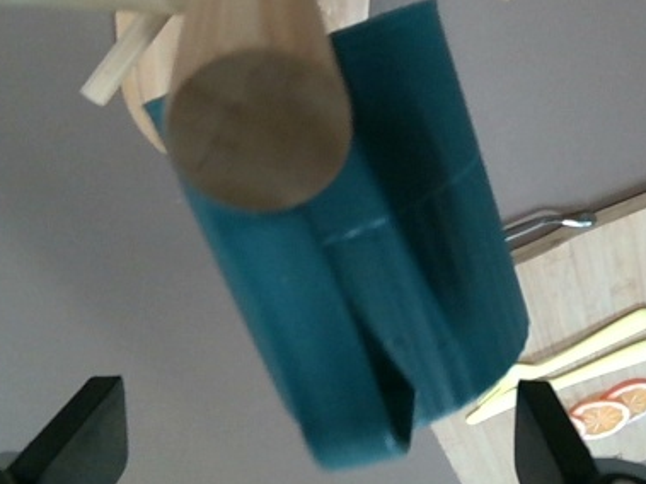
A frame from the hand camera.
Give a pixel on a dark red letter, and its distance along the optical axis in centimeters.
Can't see any dark red letter.
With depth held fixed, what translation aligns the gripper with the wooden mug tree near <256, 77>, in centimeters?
left by 0.3, up by 8.0
